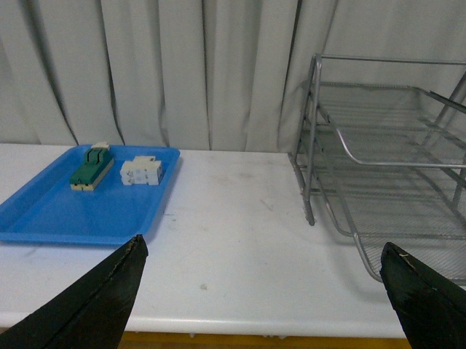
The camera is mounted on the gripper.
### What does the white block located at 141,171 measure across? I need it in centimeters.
8.4 cm

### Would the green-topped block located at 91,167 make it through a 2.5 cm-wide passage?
No

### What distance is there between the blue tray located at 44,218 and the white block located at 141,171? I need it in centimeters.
19.1 cm

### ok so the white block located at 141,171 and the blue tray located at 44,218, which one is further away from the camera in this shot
The white block

